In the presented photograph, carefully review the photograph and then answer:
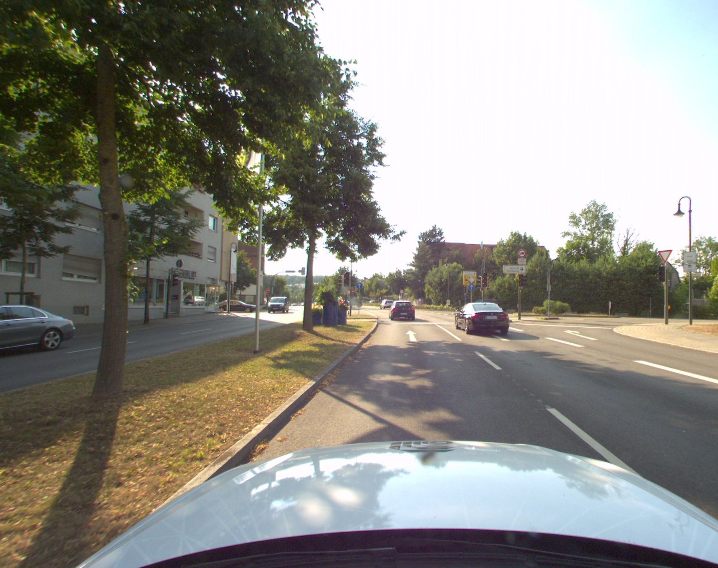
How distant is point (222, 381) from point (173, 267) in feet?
86.9

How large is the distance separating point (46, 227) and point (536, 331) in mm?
20661

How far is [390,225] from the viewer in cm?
1543

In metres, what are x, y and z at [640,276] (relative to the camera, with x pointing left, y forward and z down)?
(-29.13, 35.80, -0.78)

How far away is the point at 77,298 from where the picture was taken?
2237 centimetres

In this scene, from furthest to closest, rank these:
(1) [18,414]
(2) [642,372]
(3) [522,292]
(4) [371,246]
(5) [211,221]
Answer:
(3) [522,292] > (5) [211,221] > (4) [371,246] > (2) [642,372] > (1) [18,414]

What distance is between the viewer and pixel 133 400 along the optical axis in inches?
220

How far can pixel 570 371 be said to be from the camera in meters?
7.37

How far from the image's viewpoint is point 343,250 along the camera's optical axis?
18.1 meters

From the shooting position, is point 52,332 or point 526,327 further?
point 526,327

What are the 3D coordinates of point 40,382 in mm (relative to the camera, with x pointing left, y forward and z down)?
(5830, 8133, 1827)

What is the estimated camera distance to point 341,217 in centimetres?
1513

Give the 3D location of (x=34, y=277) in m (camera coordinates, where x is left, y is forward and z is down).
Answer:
(14.62, 20.20, -0.27)

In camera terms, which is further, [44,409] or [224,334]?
[224,334]

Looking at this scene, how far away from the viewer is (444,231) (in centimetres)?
7793

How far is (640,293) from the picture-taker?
1424 inches

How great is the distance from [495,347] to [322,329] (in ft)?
27.0

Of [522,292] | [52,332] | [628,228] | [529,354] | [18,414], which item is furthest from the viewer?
[628,228]

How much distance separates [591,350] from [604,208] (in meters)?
65.0

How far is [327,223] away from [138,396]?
1072cm

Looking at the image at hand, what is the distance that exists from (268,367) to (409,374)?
3013mm

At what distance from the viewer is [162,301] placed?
2955 cm

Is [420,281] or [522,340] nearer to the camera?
[522,340]
